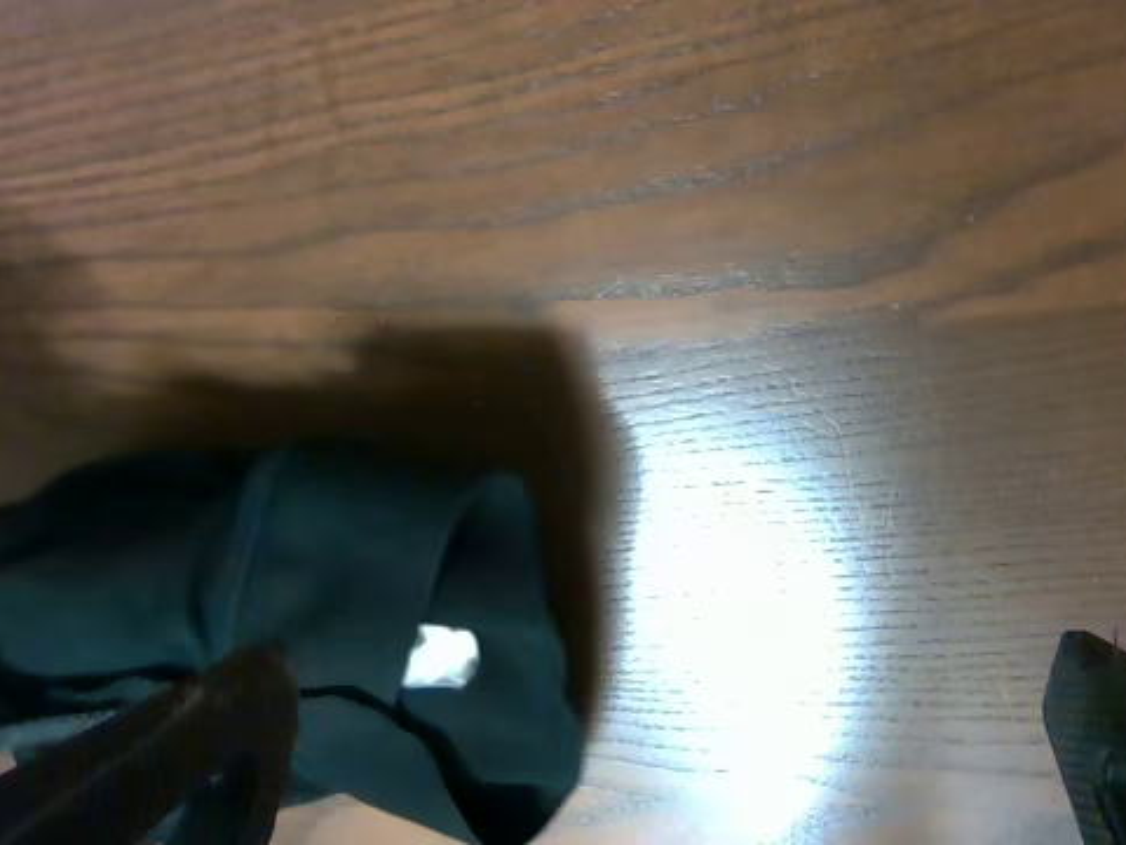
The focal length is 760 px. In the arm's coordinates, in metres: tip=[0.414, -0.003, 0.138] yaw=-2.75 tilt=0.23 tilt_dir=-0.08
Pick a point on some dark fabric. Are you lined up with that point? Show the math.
Dark fabric: at (181, 555)
Spot straight below the gripper: (767, 381)
Offset right in the picture: about -0.172 m
Offset up in the picture: about -0.050 m
Picture right, in the arm's axes = (cos(yaw), sin(yaw)) = (cos(-2.75), sin(-2.75)) = (-0.924, -0.382)
Picture up, in the arm's axes = (-sin(yaw), cos(yaw)) = (0.382, -0.924)
Move = offset right * picture right + offset up * picture up = -0.172 * (-0.924, -0.382) + (-0.050) * (0.382, -0.924) = (0.140, 0.112) m
Target = tip + move = (0.414, -0.003) + (0.140, 0.112) = (0.554, 0.109) m
Distance to move = sqrt(0.140^2 + 0.112^2) = 0.179 m
Lined up (within 0.02 m)? 0.179 >= 0.02, so no
